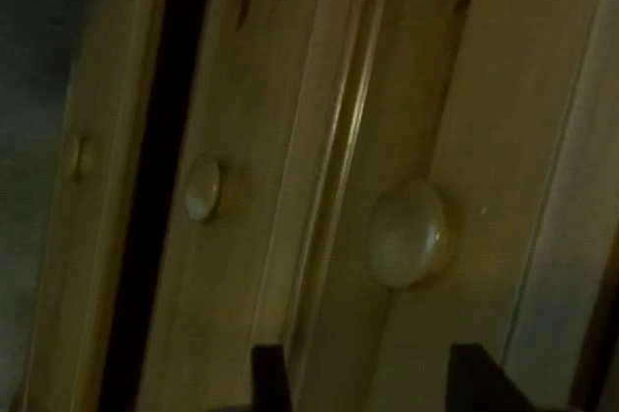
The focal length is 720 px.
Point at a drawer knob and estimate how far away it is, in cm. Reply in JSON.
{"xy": [202, 190], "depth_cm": 49.7}
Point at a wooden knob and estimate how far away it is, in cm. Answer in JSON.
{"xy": [409, 232], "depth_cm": 31.6}
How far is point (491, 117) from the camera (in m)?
0.291
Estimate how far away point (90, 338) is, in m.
0.648
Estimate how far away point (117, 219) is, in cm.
63.0
